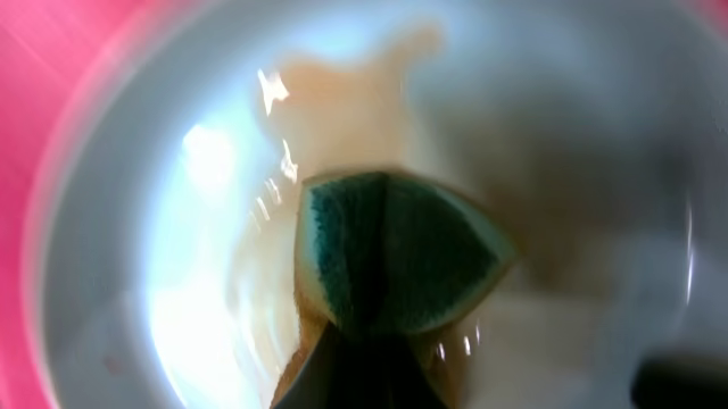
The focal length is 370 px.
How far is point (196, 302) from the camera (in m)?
0.102
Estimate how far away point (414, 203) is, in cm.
9.6
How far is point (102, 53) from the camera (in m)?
0.086
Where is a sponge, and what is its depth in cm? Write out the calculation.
Position in the image: (405, 256)
Endpoints: (400, 172), (410, 334)
Size in the image = sqrt((410 - 400)^2 + (334 - 172)^2) = 162 px
Physical size ≈ 4.1 cm
Distance from the camera = focal length * physical size / size in the image = 370 * 4.1 / 162 = 9.4 cm
